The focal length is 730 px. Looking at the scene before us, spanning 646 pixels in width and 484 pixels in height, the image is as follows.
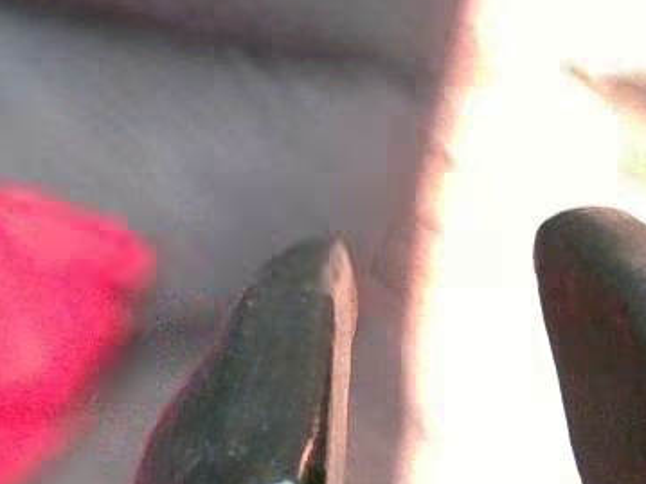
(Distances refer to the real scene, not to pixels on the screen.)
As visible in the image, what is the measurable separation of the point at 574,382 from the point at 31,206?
443mm

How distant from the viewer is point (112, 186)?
18.06 inches

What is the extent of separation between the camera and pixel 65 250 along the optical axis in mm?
459

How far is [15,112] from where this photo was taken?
46.2cm

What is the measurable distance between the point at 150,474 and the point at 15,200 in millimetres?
447

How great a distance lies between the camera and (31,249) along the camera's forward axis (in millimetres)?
455

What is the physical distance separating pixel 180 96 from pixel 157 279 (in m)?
0.118

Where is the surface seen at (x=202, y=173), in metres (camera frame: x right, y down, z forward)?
(-0.075, -0.043, 0.453)

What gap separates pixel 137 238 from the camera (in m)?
0.464

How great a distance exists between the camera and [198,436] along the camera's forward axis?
6.2cm

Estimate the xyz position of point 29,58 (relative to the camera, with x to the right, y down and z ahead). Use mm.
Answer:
(-183, -115, 456)

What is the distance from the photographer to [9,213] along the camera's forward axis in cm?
46.3

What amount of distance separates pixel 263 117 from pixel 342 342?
0.388 metres

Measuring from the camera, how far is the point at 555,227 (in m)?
0.094

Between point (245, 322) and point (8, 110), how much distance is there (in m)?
0.445

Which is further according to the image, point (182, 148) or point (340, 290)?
point (182, 148)

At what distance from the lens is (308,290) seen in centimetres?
7.5

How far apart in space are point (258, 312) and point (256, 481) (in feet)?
0.064

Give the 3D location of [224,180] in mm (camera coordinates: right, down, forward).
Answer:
(-62, -38, 454)

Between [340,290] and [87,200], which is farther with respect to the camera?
[87,200]
